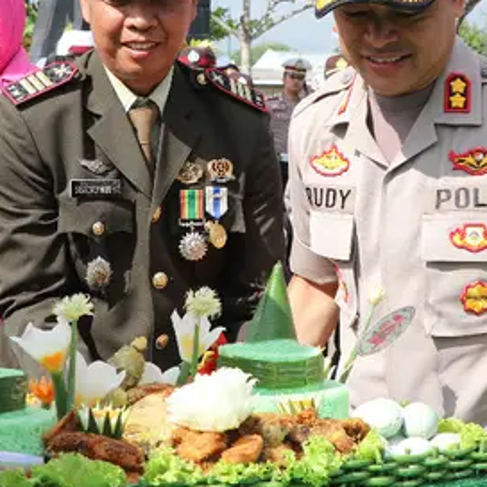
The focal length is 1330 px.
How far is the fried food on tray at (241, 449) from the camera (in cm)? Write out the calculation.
Opposite edges: (220, 453), (264, 449)
True size ≈ 6.7 cm
Size in pixels = √((264 - 220)² + (453 - 449)²) = 44 px
Distance from the camera = focal length · true size / size in pixels = 1330 · 6.7 / 44 = 202.5 cm
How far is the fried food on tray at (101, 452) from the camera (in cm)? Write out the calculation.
Opposite edges: (46, 438), (144, 461)
True size ≈ 15.6 cm
Size in pixels = √((144 - 46)² + (461 - 438)²) = 101 px
Distance from the camera = focal length · true size / size in pixels = 1330 · 15.6 / 101 = 205.4 cm
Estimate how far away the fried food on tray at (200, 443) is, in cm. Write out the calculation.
Opposite edges: (173, 438), (226, 447)
True size ≈ 8.4 cm
Size in pixels = √((226 - 173)² + (447 - 438)²) = 54 px
Distance from the camera = focal length · true size / size in pixels = 1330 · 8.4 / 54 = 206.9 cm
